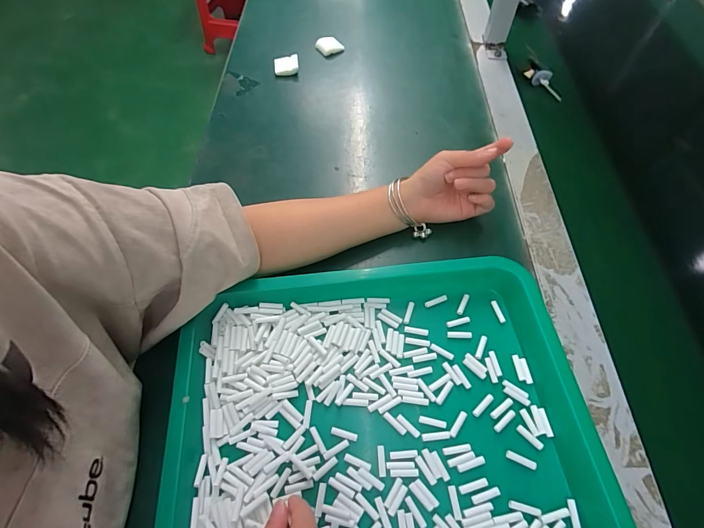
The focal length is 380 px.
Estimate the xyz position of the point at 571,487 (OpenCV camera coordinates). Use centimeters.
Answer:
(17.0, 17.4, 29.4)

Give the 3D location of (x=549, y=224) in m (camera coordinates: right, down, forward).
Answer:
(0.226, -0.045, 0.433)

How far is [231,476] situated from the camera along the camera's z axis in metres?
0.297

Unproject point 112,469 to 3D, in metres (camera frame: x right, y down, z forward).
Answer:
(-0.173, 0.149, 0.274)

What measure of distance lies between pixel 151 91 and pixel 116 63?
11.26 inches

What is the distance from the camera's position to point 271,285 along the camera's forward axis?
362 millimetres

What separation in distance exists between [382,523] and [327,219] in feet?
0.868

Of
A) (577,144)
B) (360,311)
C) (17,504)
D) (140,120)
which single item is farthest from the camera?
(140,120)

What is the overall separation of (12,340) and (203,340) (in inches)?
5.59

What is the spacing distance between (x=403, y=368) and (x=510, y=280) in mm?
136

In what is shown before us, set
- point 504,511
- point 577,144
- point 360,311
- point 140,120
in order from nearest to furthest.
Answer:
point 504,511 < point 360,311 < point 577,144 < point 140,120

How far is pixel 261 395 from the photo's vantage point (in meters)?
0.327

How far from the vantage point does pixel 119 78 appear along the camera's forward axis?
1.735m

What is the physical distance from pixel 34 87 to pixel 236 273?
2068 mm

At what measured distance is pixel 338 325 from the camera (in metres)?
0.361

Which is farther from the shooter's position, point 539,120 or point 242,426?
point 539,120

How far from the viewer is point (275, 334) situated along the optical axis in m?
0.356

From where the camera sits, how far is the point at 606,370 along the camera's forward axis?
0.348 meters

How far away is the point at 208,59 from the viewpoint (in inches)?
70.31

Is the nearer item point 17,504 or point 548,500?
point 17,504

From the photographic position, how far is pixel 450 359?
34.7 centimetres

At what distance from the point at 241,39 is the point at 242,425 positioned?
0.599m

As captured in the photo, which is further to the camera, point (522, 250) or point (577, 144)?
point (577, 144)
